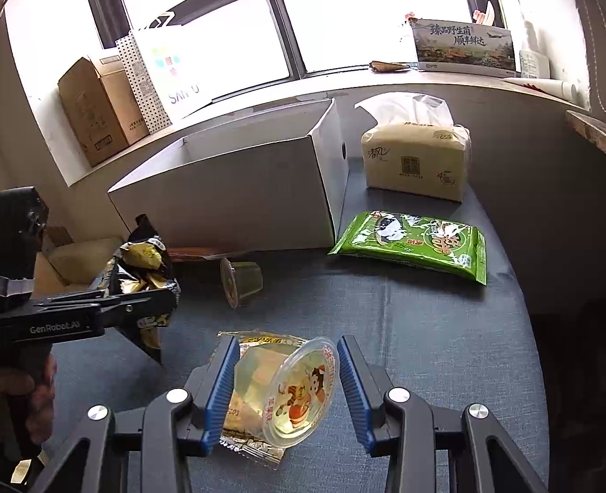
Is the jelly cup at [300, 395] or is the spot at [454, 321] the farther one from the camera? the spot at [454, 321]
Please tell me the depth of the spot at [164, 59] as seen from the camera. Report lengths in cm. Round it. about 72 cm
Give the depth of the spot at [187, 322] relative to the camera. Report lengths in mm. about 247 mm
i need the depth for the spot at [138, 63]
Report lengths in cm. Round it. about 64 cm
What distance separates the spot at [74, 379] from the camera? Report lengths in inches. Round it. about 8 in
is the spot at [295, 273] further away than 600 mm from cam no
